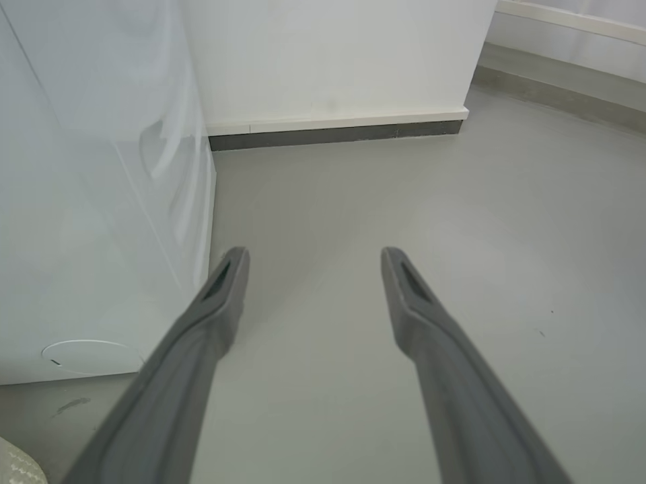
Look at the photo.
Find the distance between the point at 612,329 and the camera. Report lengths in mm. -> Close to 561 mm.
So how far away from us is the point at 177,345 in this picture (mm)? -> 74 mm or so.
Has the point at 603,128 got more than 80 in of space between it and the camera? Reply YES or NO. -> NO
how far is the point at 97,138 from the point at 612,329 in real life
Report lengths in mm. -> approx 760 mm
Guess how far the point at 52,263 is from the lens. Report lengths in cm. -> About 26.7 cm from the camera.
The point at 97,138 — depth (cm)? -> I'd say 23.0 cm.
